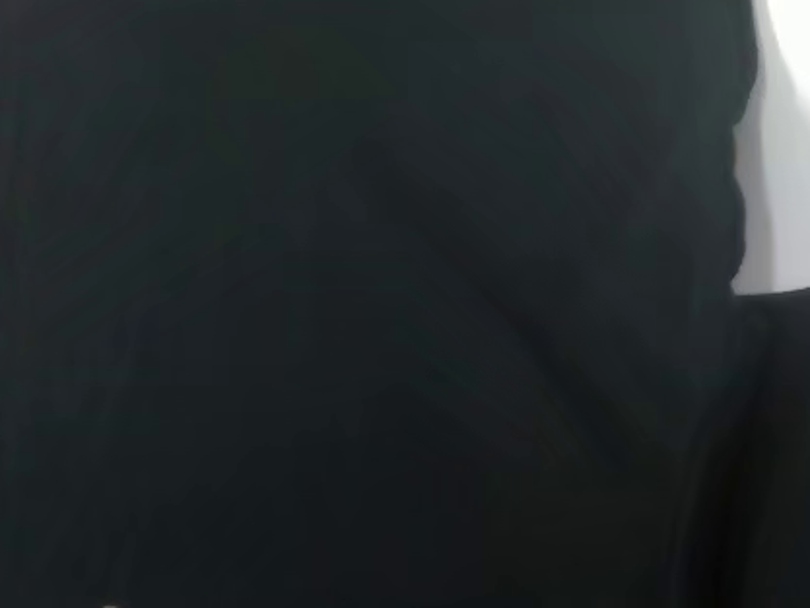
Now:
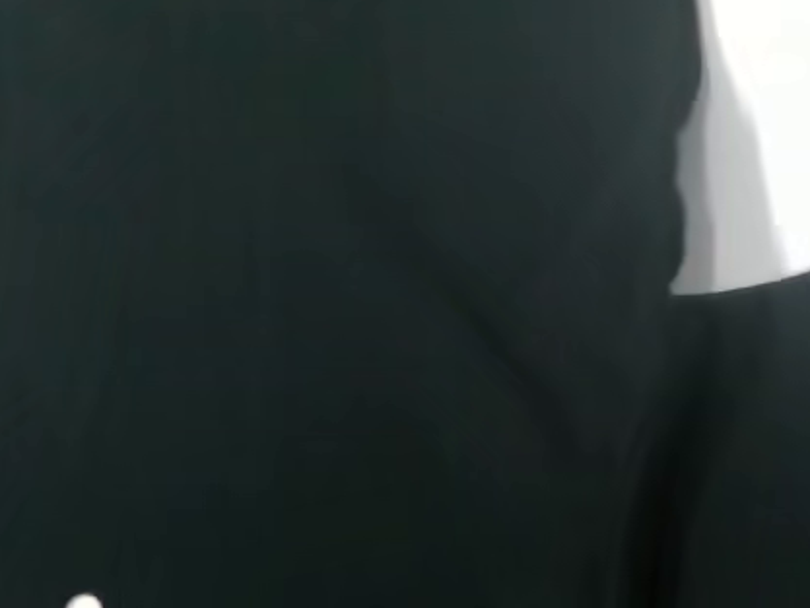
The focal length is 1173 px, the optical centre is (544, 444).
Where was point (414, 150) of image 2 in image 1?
[456, 147]
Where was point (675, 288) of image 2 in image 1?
[735, 287]
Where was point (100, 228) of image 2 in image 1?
[127, 229]
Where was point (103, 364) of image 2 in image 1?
[130, 368]
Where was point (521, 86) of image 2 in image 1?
[569, 80]
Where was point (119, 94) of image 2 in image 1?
[149, 93]
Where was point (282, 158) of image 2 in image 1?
[318, 156]
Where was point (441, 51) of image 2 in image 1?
[485, 46]
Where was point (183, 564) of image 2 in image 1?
[211, 575]
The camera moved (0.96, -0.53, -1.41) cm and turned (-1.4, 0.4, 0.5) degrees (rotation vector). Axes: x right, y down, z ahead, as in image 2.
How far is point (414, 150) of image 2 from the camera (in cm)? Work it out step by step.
In image 1: (456, 147)
Lens distortion: small
With the camera's turn undone = (456, 147) rotated by (1.4, -0.4, -0.5) degrees = (444, 117)
Parallax in y = 117 - 150 = -33 px
Pixels from centre = 117 - 444 = -327 px
Depth = (focal length * move down - pixels from centre * move ahead) / parallax = (1173 * (-0.53) - (-327) * (-1.41)) / (-33) = (-621.69 - 461.07) / (-33) = -1082.76 / (-33) = 32.8 cm
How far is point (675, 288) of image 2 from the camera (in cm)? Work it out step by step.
In image 1: (735, 287)
Lens distortion: small
With the camera's turn undone = (735, 287) rotated by (1.4, -0.4, -0.5) degrees = (726, 256)
Parallax in x = 726 - 675 = 51 px
Pixels from centre = 726 - 544 = 182 px
Depth = (focal length * move right - pixels from centre * move ahead) / parallax = (1173 * 0.96 - 182 * (-1.41)) / 51 = (1126.08 - (-256.62)) / 51 = 1382.7 / 51 = 27.1 cm
